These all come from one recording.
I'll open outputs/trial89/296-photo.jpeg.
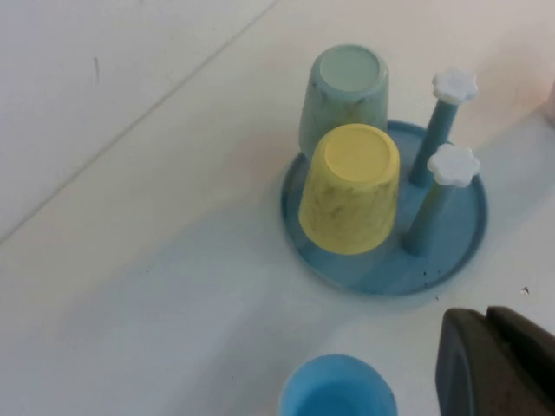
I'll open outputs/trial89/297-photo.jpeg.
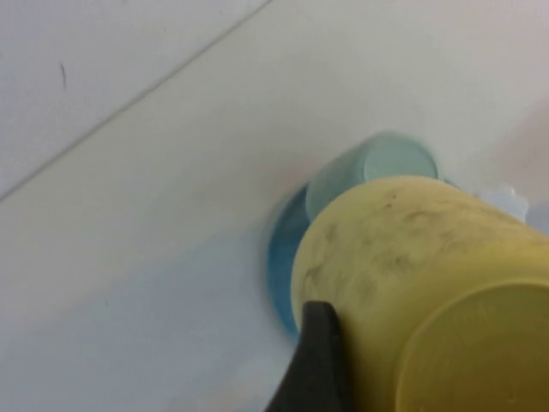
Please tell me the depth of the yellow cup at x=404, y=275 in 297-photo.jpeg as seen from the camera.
About 11.9 cm from the camera.

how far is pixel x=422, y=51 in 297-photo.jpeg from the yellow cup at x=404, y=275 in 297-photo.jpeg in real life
That's roughly 42.0 cm.

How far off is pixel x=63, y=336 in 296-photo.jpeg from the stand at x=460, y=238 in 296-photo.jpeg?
~36.4 cm

